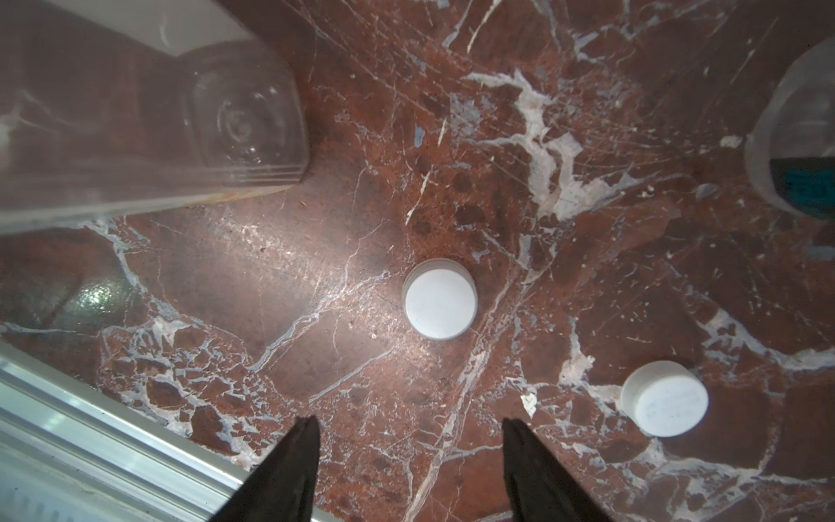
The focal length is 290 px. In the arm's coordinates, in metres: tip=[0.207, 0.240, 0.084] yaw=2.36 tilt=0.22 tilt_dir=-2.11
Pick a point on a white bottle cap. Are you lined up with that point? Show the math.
White bottle cap: at (439, 289)
Going straight down, the gripper lands at: (416, 331)
Gap right in the picture: about 0.011 m
Gap up in the picture: about 0.023 m
Picture right, in the arm's axes = (cos(yaw), sin(yaw)) = (cos(2.36), sin(2.36)) = (-0.710, 0.704)
Picture up, in the arm's axes = (-sin(yaw), cos(yaw)) = (-0.704, -0.710)
Move = gap right * picture right + gap up * picture up = 0.011 * (-0.710, 0.704) + 0.023 * (-0.704, -0.710) = (-0.024, -0.009) m
Target = tip + move = (0.207, 0.240) + (-0.024, -0.009) = (0.183, 0.231) m
Length of the move = sqrt((-0.024)^2 + (-0.009)^2) = 0.026 m
Lined up (within 0.02 m)? 0.026 >= 0.02, so no
